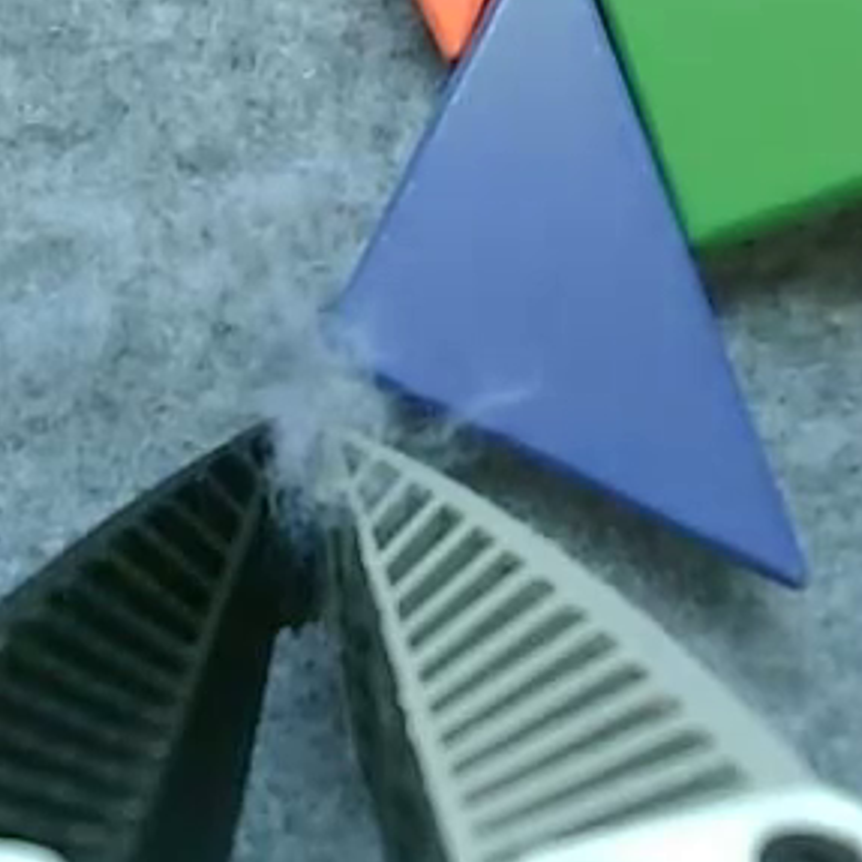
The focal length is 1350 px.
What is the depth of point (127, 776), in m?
0.087
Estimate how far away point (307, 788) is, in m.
0.129
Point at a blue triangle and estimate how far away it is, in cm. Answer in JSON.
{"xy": [527, 295], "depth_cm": 12.0}
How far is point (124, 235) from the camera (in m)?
0.135
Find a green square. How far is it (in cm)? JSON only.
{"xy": [833, 10], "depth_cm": 11.4}
